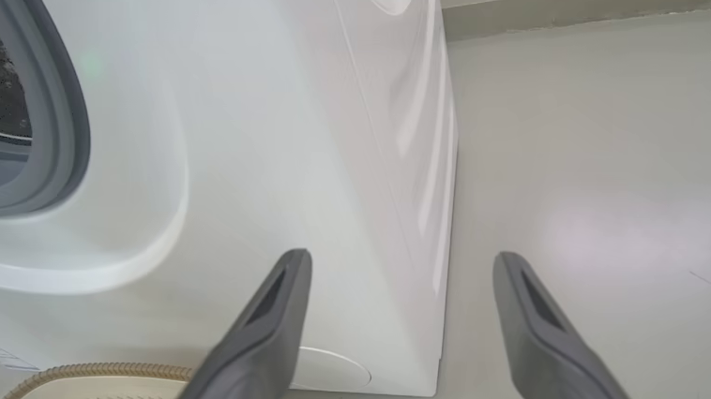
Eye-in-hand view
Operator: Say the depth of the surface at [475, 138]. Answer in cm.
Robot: 71.6
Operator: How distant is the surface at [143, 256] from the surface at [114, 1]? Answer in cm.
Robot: 20.0
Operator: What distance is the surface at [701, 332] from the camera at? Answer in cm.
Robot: 41.9
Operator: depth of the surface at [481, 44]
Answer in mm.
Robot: 881
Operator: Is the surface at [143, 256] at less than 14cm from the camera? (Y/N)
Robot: N
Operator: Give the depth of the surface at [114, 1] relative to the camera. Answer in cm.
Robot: 20.0
